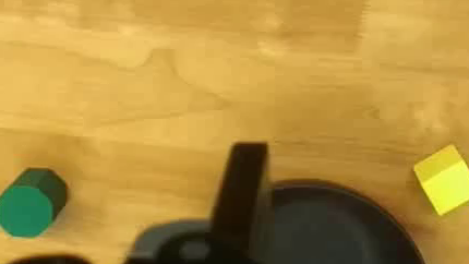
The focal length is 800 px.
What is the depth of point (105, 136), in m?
0.571
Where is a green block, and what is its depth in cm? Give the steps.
Pixel: (34, 196)
Opposite edges: (4, 230), (58, 176)
Size in the image = sqrt((58 - 4)**2 + (230 - 176)**2) = 76 px
Real size ~ 5.0 cm
Distance from the camera = focal length * real size / size in the image = 800 * 5.0 / 76 = 52.6 cm
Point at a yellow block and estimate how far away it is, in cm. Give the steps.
Pixel: (445, 177)
Opposite edges: (433, 155), (460, 205)
Size in the image = sqrt((460 - 433)**2 + (205 - 155)**2) = 57 px
Real size ~ 3.9 cm
Distance from the camera = focal length * real size / size in the image = 800 * 3.9 / 57 = 54.7 cm
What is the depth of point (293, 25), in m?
0.559
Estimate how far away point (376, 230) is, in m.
0.574
